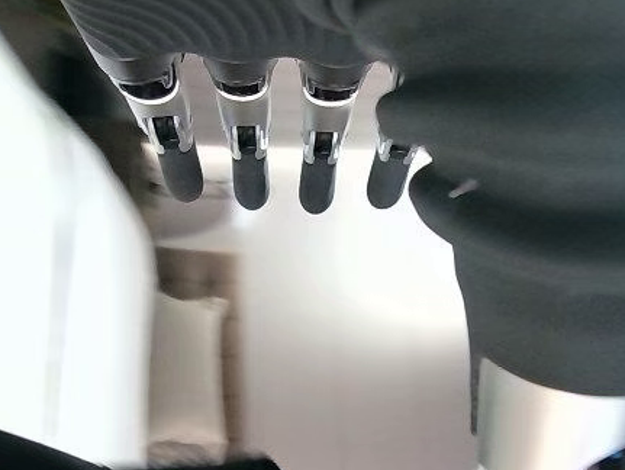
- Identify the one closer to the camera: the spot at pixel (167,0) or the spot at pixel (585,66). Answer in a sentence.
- For the spot at pixel (167,0) versus the spot at pixel (585,66), closer to the camera is the spot at pixel (585,66).
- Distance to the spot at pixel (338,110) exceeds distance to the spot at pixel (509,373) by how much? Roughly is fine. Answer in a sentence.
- Subtracting the depth of the spot at pixel (509,373) from that of the spot at pixel (338,110) gives 9 centimeters.
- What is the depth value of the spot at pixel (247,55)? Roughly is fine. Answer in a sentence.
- The distance between the camera and the spot at pixel (247,55) comes out to 9 centimeters.
